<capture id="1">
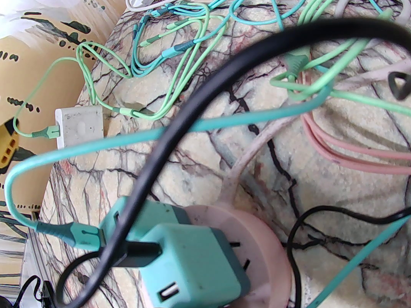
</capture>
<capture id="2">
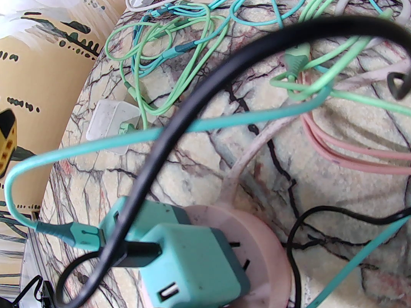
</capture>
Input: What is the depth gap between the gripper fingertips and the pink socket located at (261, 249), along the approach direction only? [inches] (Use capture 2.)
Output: 1.2 inches
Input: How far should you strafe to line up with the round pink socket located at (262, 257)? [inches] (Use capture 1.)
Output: 1.2 inches right
